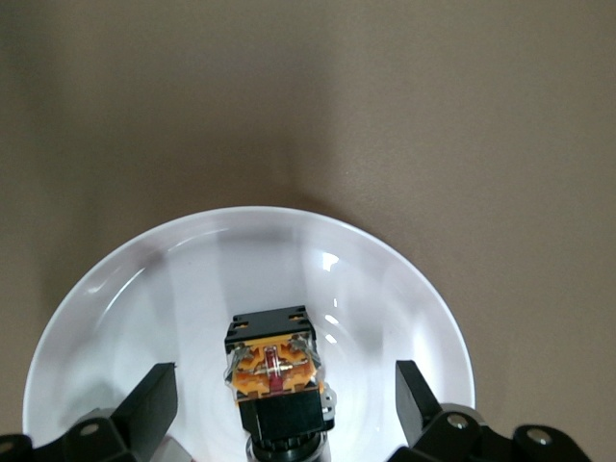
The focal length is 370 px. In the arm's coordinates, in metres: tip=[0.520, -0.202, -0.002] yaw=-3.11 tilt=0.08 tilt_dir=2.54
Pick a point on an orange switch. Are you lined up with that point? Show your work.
Orange switch: pixel (276, 380)
Where the gripper would land: (285, 368)
Error right in the picture ≈ -0.004 m
Error up in the picture ≈ 0.009 m, ignoring height (the point only appears below the landing spot because of the viewpoint)
Picture right, in the arm's axes = (cos(yaw), sin(yaw)) = (cos(-3.11), sin(-3.11)) = (-1.000, -0.032)
Picture up, in the arm's axes = (-sin(yaw), cos(yaw)) = (0.032, -1.000)
Move = error right × picture right + error up × picture up = -0.004 × (-1.000, -0.032) + 0.009 × (0.032, -1.000) = (0.004, -0.009) m
New position = tip + move = (0.520, -0.202) + (0.004, -0.009) = (0.524, -0.211) m
Distance to move = √(0.004² + (-0.009)²) = 0.010 m
Lined up (within 0.02 m)? 0.010 < 0.02, so yes
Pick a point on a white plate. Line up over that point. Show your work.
White plate: pixel (126, 290)
Where the gripper would land: (285, 368)
Error right in the picture ≈ -0.065 m
Error up in the picture ≈ 0.038 m
Picture right, in the arm's axes = (cos(yaw), sin(yaw)) = (cos(-3.11), sin(-3.11)) = (-1.000, -0.032)
Picture up, in the arm's axes = (-sin(yaw), cos(yaw)) = (0.032, -1.000)
Move = error right × picture right + error up × picture up = -0.065 × (-1.000, -0.032) + 0.038 × (0.032, -1.000) = (0.066, -0.036) m
New position = tip + move = (0.520, -0.202) + (0.066, -0.036) = (0.586, -0.238) m
Distance to move = √(0.066² + (-0.036)²) = 0.075 m
Already lined up (within 0.02 m)? 0.075 ≥ 0.02, so no
